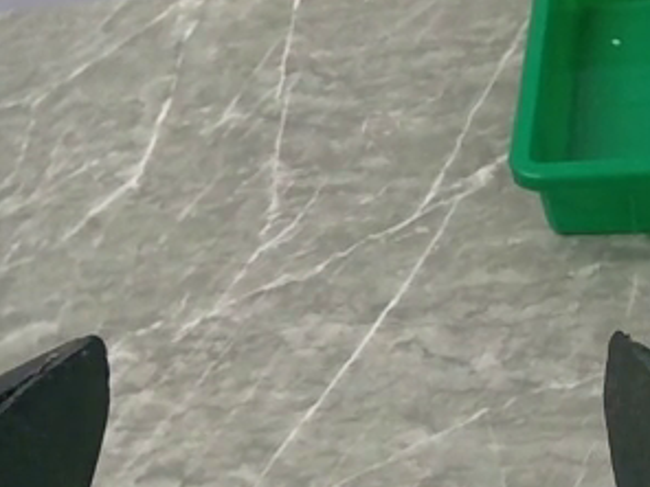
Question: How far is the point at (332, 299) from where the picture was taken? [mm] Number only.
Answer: 510

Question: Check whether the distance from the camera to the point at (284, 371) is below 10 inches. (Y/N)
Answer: N

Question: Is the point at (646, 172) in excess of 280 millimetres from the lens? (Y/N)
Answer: Y

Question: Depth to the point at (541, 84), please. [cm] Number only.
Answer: 49.3

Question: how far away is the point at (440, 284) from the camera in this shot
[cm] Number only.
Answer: 49.3

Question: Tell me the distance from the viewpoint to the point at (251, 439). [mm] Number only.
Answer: 463

